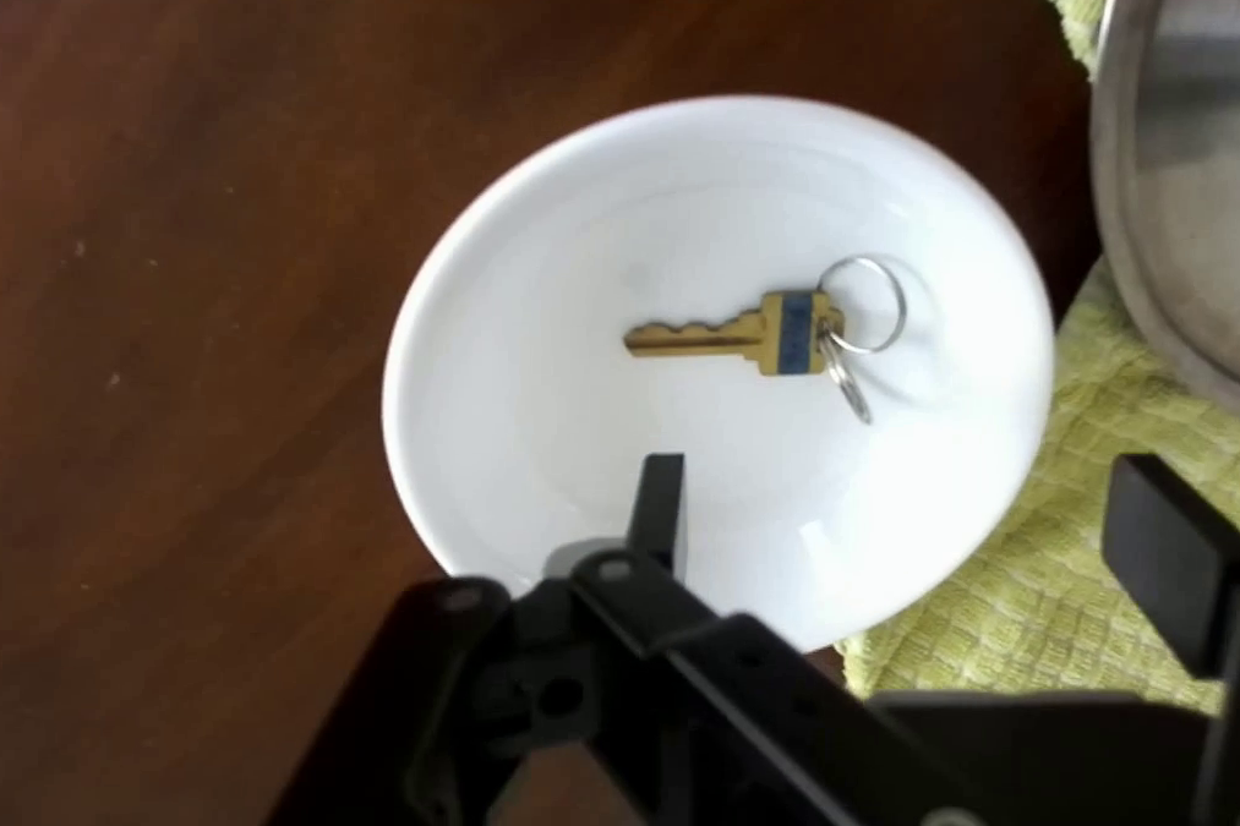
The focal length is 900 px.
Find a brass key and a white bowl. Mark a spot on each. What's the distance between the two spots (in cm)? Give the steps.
Brass key: at (773, 332), depth: about 19.5 cm
White bowl: at (697, 203), depth: about 17.8 cm
Difference in the image plane: about 2.9 cm
Depth difference = 19.5 - 17.8 = 1.7 cm
Straight-line distance = sqrt(difference in the image plane^2 + depth difference^2) = sqrt(2.9^2 + 1.7^2) = 3.4 cm
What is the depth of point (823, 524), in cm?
21.7
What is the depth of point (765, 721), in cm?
8.4
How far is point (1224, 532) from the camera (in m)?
0.129
